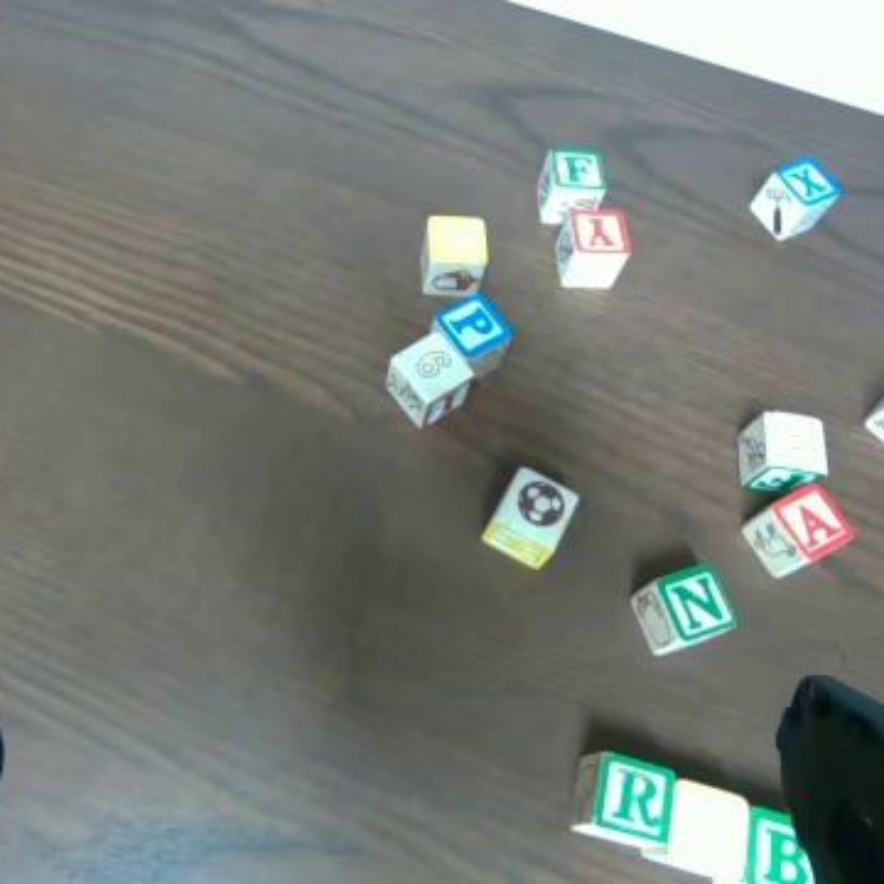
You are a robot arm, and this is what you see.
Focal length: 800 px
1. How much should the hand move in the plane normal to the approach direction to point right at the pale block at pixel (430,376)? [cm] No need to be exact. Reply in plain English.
Aligning the claw with the pale block at pixel (430,376) in gripper coordinates takes 2 cm right and 7 cm down.
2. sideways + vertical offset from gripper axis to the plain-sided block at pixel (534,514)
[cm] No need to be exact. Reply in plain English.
To center the plain-sided block at pixel (534,514) on the tool axis, the gripper moves 7 cm right and 11 cm down.
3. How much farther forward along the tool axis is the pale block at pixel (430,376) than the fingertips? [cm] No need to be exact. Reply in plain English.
29 cm in the pointing direction.
